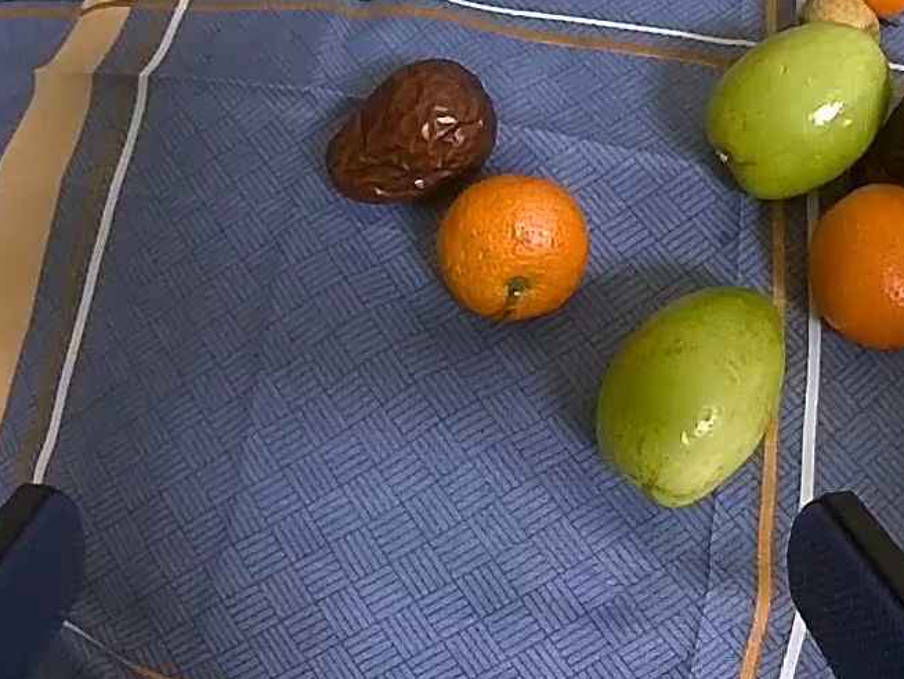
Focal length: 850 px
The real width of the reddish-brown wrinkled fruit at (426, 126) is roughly 31 mm.
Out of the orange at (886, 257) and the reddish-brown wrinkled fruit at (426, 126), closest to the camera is the orange.
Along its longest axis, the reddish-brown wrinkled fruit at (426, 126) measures 45 mm.
